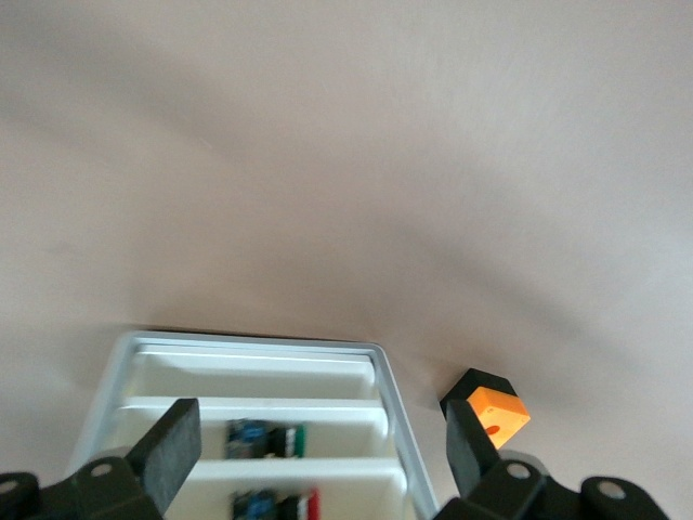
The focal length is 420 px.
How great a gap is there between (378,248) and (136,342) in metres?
0.26

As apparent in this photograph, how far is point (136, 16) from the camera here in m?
0.29

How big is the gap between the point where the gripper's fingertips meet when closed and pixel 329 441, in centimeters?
28.7

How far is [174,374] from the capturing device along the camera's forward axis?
17.30 inches

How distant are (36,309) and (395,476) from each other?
1.267 feet

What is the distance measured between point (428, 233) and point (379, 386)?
0.18 m

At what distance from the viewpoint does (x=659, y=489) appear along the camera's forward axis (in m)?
0.83

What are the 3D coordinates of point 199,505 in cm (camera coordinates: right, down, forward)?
(-13.0, 20.8, 36.0)

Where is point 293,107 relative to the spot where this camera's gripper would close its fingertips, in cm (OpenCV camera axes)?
(-3.6, -19.1, 17.9)

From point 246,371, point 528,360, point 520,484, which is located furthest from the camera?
point 528,360

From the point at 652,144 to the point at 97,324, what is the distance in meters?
0.59

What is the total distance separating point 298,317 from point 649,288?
43.5 centimetres

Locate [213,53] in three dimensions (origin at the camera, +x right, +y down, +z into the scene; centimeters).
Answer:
(-10.2, -15.9, 31.3)

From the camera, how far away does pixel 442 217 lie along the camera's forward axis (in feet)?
1.38

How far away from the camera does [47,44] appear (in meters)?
0.30

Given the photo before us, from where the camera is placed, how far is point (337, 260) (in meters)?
0.43

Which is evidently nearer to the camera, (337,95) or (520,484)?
(520,484)

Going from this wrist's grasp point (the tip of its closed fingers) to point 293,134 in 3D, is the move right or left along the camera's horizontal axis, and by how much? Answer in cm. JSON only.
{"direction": "left", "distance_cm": 3.7}

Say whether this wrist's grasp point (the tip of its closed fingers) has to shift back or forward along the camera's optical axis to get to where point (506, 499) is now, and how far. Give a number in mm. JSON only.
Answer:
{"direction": "back", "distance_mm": 69}

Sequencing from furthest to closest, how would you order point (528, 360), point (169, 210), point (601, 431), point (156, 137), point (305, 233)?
point (601, 431) > point (528, 360) > point (305, 233) > point (169, 210) > point (156, 137)

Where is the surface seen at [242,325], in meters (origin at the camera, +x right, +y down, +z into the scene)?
(-0.118, 0.067, 0.459)

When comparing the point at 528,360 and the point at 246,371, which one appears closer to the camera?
the point at 246,371

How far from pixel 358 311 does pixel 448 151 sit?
0.20m

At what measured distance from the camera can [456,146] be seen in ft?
1.25

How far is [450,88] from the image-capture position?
352 millimetres

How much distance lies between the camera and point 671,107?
38.9 centimetres

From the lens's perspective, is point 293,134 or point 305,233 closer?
point 293,134
